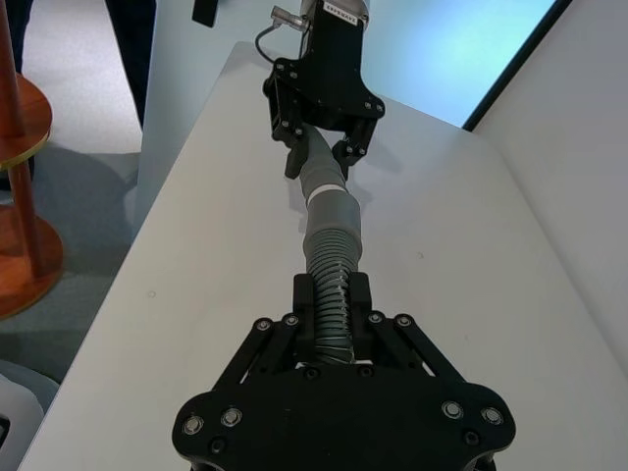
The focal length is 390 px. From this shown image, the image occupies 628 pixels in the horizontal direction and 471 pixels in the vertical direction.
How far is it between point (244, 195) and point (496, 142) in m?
0.595

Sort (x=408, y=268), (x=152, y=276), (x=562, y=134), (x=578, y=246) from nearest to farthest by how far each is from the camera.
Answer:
(x=152, y=276) → (x=408, y=268) → (x=578, y=246) → (x=562, y=134)

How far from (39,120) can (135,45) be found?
25.34 inches

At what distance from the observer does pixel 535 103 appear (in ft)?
2.215

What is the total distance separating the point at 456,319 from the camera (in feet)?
1.191

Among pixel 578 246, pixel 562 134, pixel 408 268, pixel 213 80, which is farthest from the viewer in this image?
pixel 213 80

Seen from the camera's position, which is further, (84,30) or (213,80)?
(84,30)

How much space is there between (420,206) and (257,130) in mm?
219

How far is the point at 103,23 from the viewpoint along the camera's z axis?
2186mm

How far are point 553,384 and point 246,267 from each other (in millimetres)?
291

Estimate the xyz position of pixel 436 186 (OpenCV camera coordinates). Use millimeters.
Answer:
(164, -66, 527)

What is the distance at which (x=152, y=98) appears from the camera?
867 mm

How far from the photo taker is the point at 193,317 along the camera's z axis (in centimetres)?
26.5

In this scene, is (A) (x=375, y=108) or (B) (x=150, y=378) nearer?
(B) (x=150, y=378)

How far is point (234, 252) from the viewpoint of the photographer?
317mm

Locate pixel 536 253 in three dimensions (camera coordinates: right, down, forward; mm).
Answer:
(282, 24, 489)

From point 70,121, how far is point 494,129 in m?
1.585

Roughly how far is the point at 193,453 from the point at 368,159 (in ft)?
1.517

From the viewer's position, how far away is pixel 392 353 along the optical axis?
13.8cm

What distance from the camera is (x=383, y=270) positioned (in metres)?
0.381

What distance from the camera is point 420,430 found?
0.101 metres

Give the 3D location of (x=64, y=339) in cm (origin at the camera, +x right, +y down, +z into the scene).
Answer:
(-64.0, 26.5, 97.2)
